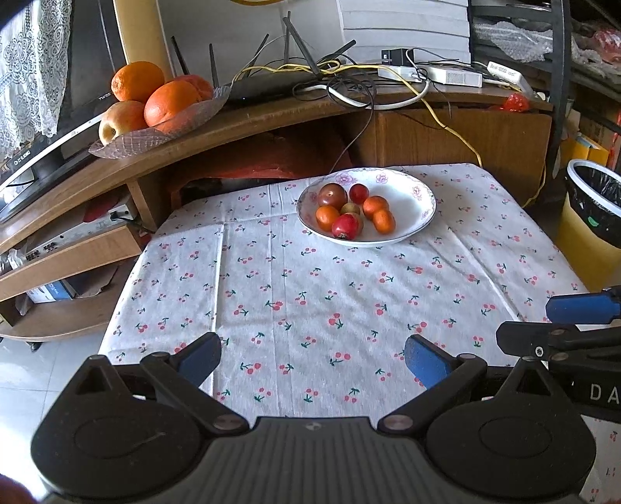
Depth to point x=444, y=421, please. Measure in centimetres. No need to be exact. 6
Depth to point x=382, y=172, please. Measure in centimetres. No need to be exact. 42
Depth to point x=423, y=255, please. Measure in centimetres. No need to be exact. 32
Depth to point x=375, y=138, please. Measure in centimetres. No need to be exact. 46
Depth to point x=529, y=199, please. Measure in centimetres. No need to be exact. 50
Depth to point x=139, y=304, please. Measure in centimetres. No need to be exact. 31
